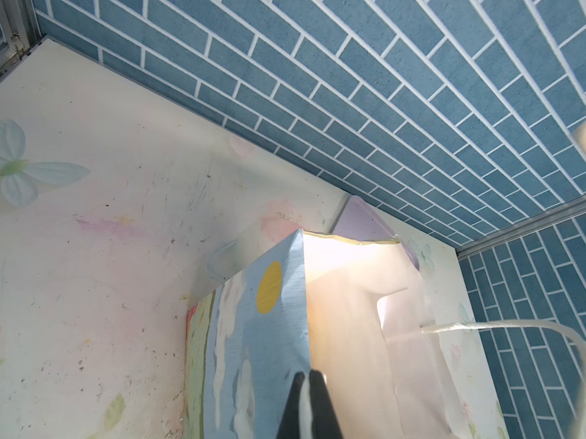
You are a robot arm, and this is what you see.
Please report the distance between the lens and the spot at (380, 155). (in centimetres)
57.7 centimetres.

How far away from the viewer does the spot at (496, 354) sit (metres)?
0.699 metres.

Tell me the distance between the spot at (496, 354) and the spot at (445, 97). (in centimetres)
73.4 centimetres.

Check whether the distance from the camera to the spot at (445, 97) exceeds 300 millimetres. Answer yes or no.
Yes.

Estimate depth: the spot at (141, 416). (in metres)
0.271 metres.

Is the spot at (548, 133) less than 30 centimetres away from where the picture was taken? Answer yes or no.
No.

